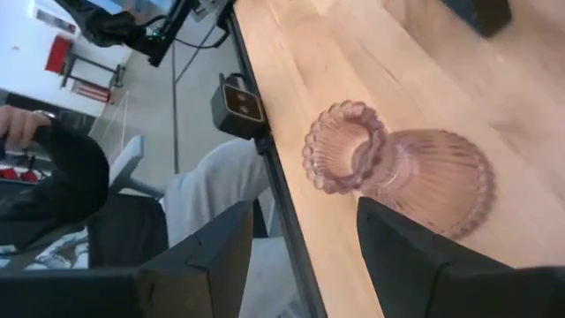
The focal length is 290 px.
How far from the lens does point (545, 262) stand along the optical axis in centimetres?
13.1

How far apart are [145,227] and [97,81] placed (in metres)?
5.351

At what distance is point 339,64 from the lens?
10.02 inches

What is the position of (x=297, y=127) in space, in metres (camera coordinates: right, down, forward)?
(0.017, -0.032, 0.277)

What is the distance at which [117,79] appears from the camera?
206.06 inches

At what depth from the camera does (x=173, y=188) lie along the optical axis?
839mm

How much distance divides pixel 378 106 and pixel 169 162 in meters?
2.667

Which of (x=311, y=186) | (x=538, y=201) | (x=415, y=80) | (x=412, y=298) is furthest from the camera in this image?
(x=311, y=186)

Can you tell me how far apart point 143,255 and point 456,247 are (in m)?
0.731

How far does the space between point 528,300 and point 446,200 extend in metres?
0.126

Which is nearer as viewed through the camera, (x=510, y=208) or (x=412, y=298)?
(x=412, y=298)

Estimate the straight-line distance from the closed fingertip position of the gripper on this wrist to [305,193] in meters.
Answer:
0.142

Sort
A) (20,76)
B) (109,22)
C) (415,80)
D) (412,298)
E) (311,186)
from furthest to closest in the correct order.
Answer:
(20,76), (109,22), (311,186), (415,80), (412,298)

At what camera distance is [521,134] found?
0.148 metres

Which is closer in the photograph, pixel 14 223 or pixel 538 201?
pixel 538 201

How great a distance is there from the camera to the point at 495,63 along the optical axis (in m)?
0.164

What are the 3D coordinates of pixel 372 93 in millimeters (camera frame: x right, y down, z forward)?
(72, -52, 221)

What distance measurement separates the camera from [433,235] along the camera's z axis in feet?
0.242

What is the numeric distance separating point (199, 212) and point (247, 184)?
14.7 centimetres

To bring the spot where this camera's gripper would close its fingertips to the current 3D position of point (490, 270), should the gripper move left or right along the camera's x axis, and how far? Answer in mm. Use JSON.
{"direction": "right", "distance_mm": 31}

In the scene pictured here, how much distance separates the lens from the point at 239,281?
0.083m

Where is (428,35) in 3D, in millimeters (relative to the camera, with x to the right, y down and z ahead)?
(104, -87, 198)

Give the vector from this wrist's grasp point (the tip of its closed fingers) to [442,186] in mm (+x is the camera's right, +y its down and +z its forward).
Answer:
(80, -4, 48)

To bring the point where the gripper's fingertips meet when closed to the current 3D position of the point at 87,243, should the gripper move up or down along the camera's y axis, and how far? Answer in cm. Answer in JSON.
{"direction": "down", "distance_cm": 18.0}

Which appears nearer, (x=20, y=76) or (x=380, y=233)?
(x=380, y=233)

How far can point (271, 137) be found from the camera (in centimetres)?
29.8

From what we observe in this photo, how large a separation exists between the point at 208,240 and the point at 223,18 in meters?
0.473
